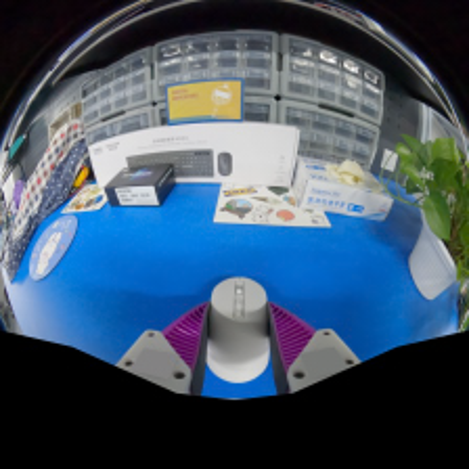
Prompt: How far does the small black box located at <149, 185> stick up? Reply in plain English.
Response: It stands 2.1 inches high.

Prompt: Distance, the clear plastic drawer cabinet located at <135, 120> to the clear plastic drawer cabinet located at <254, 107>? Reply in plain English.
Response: It comes to 11.7 inches.

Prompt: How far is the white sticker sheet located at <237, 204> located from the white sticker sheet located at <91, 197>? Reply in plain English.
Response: I get 16.3 inches.

